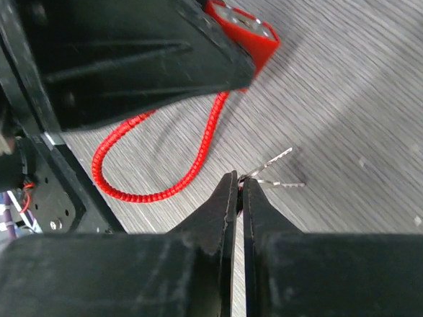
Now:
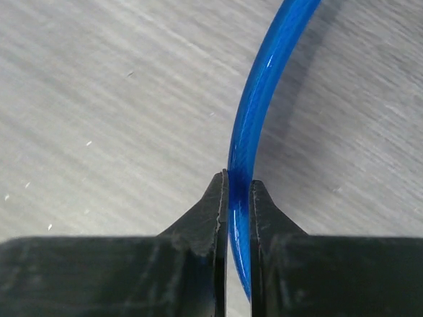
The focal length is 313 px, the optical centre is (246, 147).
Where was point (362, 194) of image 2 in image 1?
out of view
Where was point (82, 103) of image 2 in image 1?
out of view
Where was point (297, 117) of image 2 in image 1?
out of view
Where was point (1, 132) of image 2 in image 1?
[411, 58]
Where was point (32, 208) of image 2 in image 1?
[396, 183]
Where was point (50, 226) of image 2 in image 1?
[414, 217]
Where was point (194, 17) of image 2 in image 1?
out of view
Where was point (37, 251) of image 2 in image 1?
on the gripper
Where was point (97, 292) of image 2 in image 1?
on the gripper
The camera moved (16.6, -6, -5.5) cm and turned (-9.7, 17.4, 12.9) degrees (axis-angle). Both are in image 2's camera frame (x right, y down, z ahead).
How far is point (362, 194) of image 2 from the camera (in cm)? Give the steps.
Same point in image 1: out of view, so can't triangulate
Depth ≈ 15.7 cm
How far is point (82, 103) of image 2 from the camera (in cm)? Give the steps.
Same point in image 1: out of view, so can't triangulate
Depth ≈ 17.0 cm
